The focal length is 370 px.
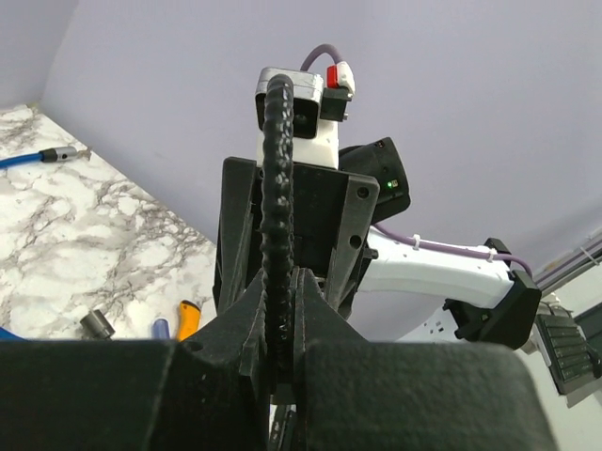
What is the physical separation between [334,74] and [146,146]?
2.136ft

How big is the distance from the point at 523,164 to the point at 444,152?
145 millimetres

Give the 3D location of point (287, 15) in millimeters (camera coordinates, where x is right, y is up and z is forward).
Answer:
(-29, 367, 624)

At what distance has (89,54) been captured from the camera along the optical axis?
0.707 metres

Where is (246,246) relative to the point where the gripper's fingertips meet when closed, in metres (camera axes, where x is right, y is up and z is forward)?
(-0.029, 0.008, 0.085)

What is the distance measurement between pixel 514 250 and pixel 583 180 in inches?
6.96

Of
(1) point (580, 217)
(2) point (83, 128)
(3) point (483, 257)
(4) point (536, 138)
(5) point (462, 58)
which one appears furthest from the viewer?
(2) point (83, 128)

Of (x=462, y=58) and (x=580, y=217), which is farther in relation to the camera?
(x=580, y=217)

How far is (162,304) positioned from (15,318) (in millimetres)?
206

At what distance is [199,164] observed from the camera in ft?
2.561

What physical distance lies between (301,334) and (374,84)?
64.7 centimetres

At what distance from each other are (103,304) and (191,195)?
32.5 centimetres

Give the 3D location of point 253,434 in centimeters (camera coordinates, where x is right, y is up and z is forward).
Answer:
(-1.0, -4.1, 7.3)

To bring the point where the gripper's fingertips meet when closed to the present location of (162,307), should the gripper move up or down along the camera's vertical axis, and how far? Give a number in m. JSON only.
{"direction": "down", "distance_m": 0.113}

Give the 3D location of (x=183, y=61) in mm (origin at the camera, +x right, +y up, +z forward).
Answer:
(-227, 319, 692)

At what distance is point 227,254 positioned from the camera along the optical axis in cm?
23.0

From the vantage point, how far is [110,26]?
0.680 m

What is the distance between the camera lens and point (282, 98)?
8.3 centimetres

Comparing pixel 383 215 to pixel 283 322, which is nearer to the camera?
pixel 283 322

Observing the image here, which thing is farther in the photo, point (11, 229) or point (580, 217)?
point (580, 217)

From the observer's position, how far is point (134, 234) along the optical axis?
0.690 meters

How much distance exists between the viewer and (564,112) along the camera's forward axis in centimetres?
62.2

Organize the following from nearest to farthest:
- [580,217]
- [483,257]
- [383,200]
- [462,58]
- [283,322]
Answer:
[283,322]
[383,200]
[483,257]
[462,58]
[580,217]

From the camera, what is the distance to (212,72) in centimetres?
69.3

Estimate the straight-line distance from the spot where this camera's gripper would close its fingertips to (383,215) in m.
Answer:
0.226

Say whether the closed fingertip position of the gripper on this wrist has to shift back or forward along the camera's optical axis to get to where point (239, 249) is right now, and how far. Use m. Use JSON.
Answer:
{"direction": "forward", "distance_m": 0.081}

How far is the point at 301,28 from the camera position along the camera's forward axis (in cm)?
63.0
